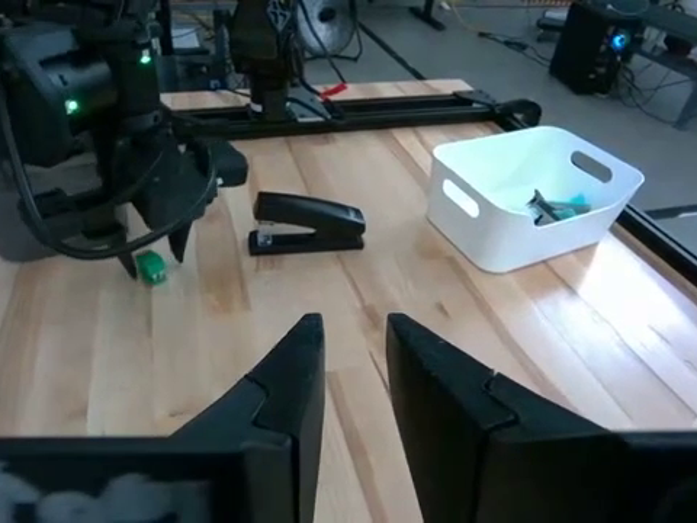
Question: Estimate how far from the lens the stapler located at (310, 223) is. Measure in inches. No need to be exact. Just the number.
Answer: 19

Question: In this picture, how far from the camera is the spot at (616, 45)? Measure in inches. No need to be exact. Just the number.
Answer: 127

Question: i need the depth for the spot at (315, 262)
Measure in inches. No need to be exact. Just the number.
Answer: 19

Question: Check: the spot at (278, 90) nearer than 50 inches to camera?
Answer: yes

Question: For the spot at (209, 342) and the spot at (569, 60), which is farther from the camera?
Answer: spot at (569, 60)

Question: What is the distance between the camera and the spot at (555, 55)? Measure in inches. No need to be exact. Just the number.
Answer: 140

